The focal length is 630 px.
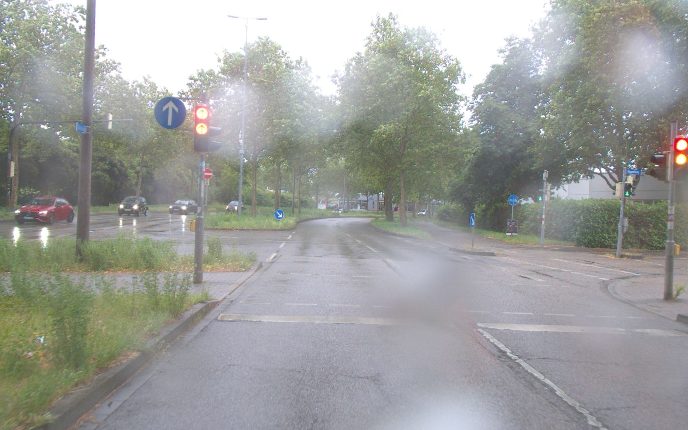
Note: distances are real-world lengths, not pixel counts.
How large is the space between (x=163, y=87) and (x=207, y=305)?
56614mm

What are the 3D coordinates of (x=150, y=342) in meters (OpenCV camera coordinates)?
(-1.89, 1.19, 6.22)

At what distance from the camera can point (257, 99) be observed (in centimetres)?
4302

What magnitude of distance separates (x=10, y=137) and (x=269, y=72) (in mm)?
17468

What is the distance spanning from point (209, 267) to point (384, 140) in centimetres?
3561

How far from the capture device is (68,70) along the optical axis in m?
37.7

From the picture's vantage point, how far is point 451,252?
2393 cm

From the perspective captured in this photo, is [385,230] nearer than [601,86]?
No

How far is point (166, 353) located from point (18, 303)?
338 centimetres

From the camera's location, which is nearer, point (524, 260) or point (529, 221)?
point (524, 260)

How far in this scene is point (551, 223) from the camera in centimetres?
3825

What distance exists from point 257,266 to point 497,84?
40614mm

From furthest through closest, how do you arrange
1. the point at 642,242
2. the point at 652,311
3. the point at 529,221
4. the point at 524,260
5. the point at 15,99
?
the point at 529,221
the point at 15,99
the point at 642,242
the point at 524,260
the point at 652,311

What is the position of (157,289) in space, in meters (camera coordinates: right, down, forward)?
(-2.34, 0.89, 7.94)

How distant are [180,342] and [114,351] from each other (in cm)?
141

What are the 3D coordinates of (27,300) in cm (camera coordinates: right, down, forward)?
(-405, 104, 814)

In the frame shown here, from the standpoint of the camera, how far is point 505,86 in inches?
1987

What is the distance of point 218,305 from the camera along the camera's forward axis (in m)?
9.45

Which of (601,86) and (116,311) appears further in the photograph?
(601,86)

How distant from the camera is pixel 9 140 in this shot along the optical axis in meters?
41.7

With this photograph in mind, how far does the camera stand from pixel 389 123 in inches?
1690

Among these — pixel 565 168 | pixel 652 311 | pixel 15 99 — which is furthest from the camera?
pixel 565 168

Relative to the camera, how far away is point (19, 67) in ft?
118
